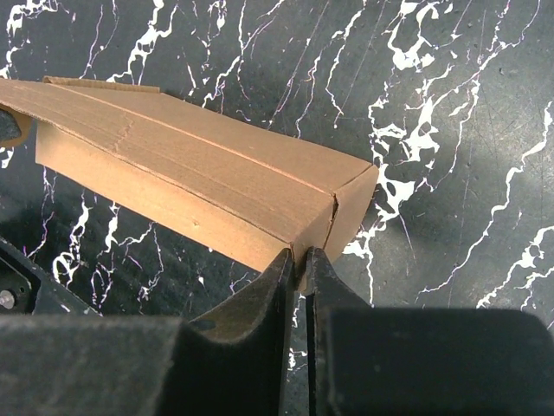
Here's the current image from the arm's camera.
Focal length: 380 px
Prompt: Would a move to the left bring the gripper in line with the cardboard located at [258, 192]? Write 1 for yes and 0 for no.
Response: 1

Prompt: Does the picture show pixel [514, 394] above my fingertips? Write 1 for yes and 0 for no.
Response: 0

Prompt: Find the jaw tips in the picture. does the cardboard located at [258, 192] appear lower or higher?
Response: higher

